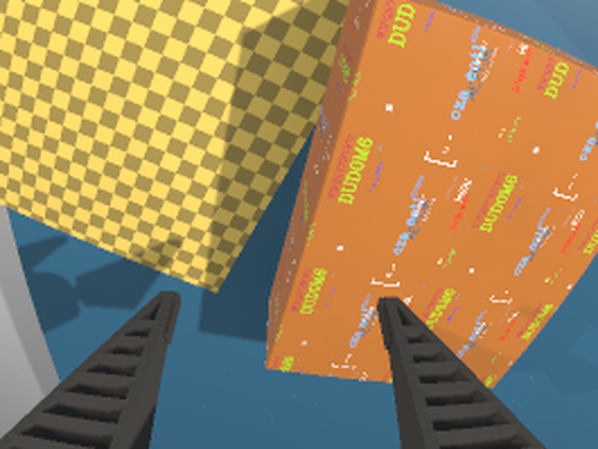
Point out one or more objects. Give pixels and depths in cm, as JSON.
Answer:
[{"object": "box", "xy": [450, 188], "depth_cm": 18.6}]

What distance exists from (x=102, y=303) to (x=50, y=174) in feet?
0.36

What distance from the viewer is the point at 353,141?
0.568ft

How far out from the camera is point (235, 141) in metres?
0.24

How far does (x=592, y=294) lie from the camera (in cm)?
31.5

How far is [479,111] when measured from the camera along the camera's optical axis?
16.5cm

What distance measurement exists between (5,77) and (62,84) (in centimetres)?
3.7

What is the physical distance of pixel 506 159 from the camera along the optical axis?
177mm

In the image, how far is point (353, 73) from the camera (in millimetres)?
160

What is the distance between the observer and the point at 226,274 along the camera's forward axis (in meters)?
0.29

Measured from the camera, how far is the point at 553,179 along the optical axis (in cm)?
18.3

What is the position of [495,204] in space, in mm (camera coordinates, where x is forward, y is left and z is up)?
(191, -88, 9)

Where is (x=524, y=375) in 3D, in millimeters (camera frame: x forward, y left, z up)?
(377, -214, -142)
